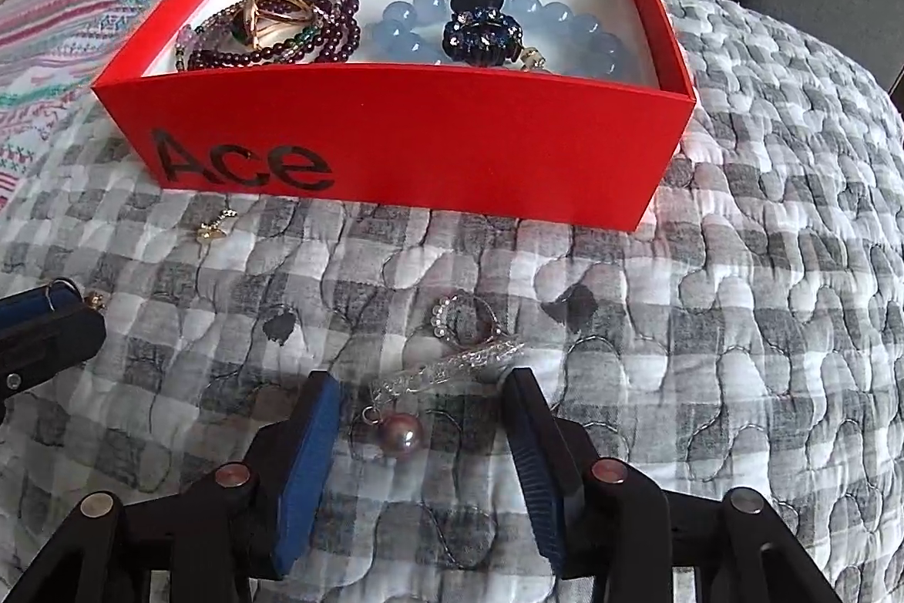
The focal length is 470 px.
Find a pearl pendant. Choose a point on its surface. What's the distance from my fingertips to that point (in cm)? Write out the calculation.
Where the fingertips would meet: at (427, 394), depth ≈ 12.9 cm
Pearl pendant: at (401, 433), depth ≈ 11.4 cm
Ahead = object depth − fingertip depth = 11.4 − 12.9 = -1.5 cm
Right of the fingertips ≈ -0.7 cm
Down from the fingertips ≈ 0.6 cm
Total distance = √(ahead² + right² + down²) = √((-1.5)² + (-0.7)² + 0.6²) = 1.8 cm
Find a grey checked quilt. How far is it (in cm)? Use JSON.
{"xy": [765, 335], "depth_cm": 12.2}
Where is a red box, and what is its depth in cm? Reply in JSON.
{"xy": [525, 144], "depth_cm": 12.1}
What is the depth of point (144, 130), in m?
0.14
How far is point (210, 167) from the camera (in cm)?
15.4
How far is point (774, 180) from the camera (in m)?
0.15
